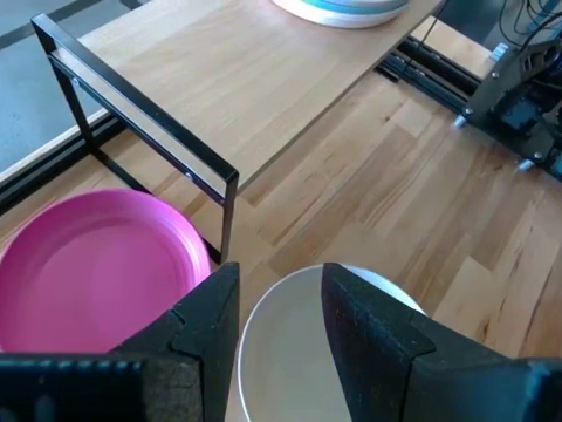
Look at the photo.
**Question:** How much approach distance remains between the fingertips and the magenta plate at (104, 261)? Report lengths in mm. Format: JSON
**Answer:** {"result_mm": 245}

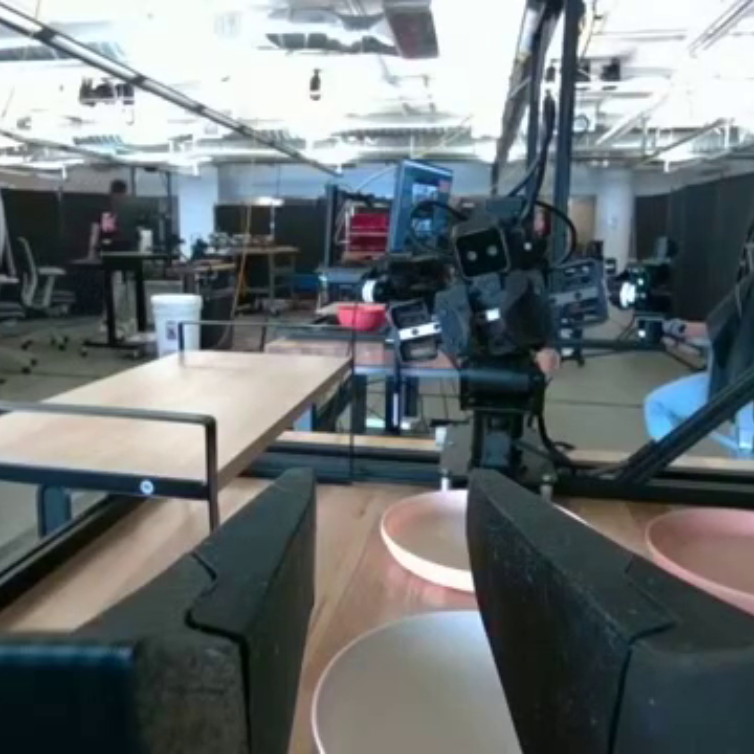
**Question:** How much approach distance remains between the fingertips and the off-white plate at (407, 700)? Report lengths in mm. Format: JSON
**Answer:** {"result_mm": 222}

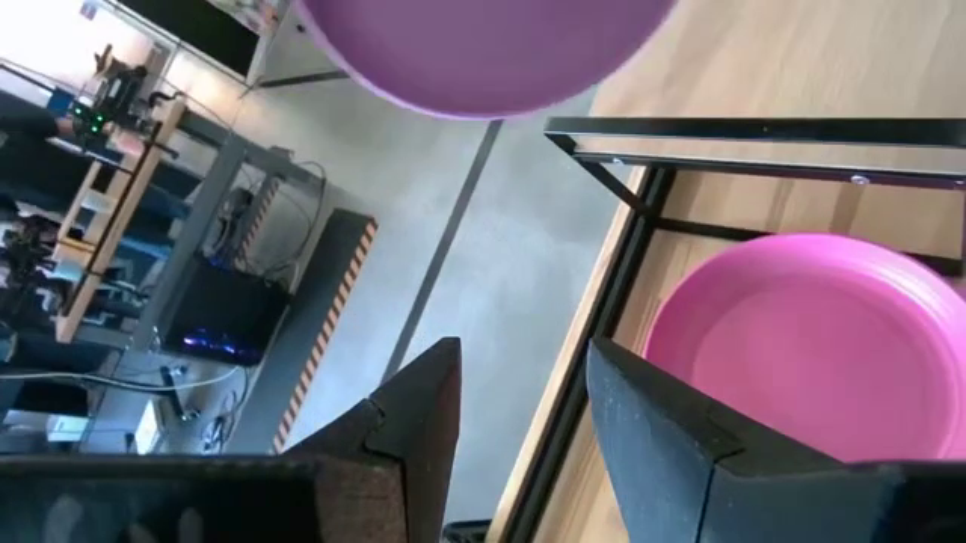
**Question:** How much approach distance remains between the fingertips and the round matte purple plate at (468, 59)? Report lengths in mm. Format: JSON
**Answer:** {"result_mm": 155}

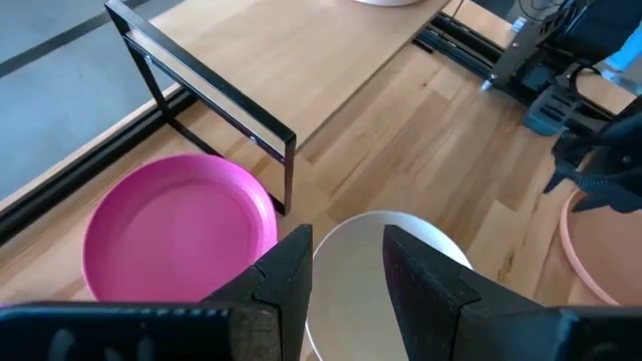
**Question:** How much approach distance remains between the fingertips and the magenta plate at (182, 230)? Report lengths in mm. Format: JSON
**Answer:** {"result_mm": 230}

